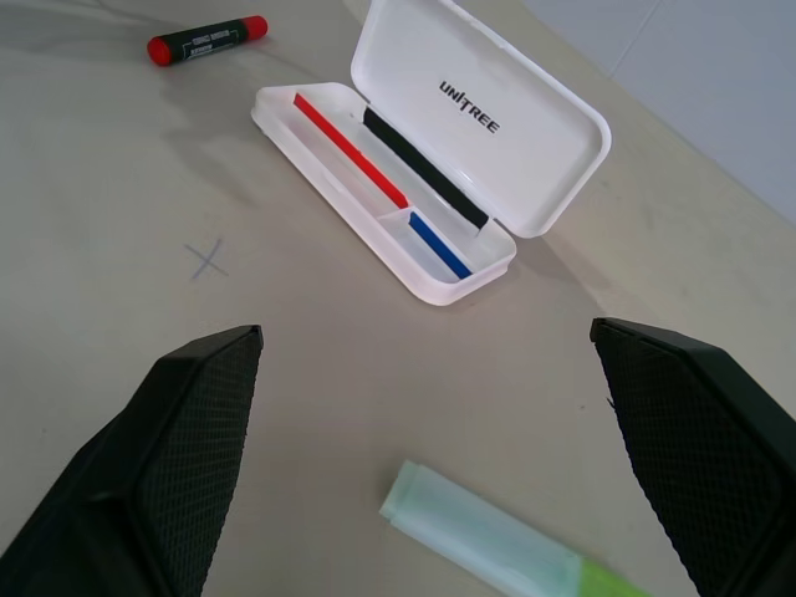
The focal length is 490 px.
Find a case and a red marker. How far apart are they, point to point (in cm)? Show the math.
Case: at (504, 131), depth: about 31.4 cm
Red marker: at (197, 42), depth: about 35.6 cm
Offset across the image: about 23.0 cm
Depth offset = 35.6 - 31.4 = 4.2 cm
Distance = sqrt(offset across the image^2 + depth offset^2) = sqrt(23.0^2 + 4.2^2) = 23.4 cm
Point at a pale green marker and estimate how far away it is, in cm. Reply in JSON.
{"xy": [427, 506], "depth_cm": 21.1}
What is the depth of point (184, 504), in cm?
6.6
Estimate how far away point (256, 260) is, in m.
0.272
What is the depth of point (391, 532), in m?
0.200
